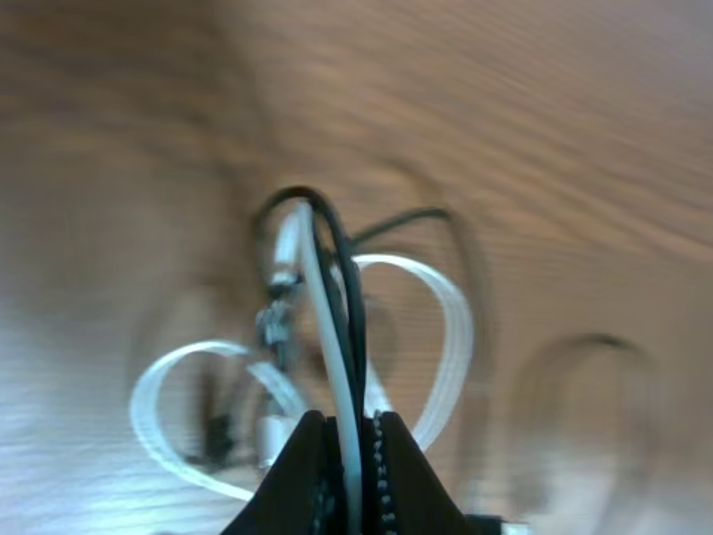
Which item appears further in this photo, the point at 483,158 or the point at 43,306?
the point at 483,158

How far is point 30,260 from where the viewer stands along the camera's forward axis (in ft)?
0.57

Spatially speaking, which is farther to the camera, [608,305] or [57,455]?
[608,305]

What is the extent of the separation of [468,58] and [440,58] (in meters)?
0.02

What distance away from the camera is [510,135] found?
29.3cm

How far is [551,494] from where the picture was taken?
34.5 cm

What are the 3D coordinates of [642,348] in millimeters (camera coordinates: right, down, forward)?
(232, 66, 389)

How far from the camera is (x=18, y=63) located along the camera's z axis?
168mm

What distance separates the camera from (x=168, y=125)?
0.20 metres

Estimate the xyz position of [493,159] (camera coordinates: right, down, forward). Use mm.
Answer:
(82, -64, 287)

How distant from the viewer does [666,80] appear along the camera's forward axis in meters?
0.38

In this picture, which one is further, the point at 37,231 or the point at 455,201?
the point at 455,201

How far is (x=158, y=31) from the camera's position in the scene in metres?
0.19

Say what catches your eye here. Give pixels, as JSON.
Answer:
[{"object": "cables", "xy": [343, 378]}]

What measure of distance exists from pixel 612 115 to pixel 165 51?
0.30 m

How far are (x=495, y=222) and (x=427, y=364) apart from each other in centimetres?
9.5

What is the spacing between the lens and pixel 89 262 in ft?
0.60

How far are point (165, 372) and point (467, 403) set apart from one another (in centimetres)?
17.8
